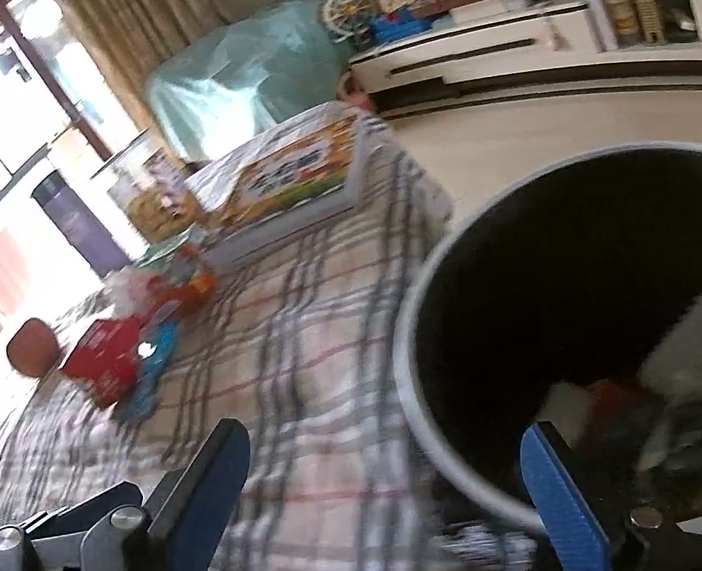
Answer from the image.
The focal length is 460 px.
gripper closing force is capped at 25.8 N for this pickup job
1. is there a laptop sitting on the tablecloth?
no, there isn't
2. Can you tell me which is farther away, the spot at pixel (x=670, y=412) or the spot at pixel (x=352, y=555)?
spot at pixel (x=670, y=412)
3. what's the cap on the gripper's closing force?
25.8 N
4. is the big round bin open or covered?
open at the top
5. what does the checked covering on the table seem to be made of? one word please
fabric
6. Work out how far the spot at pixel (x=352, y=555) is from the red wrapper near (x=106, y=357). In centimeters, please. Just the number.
26.5
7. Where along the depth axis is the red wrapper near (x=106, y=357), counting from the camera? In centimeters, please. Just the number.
32.4
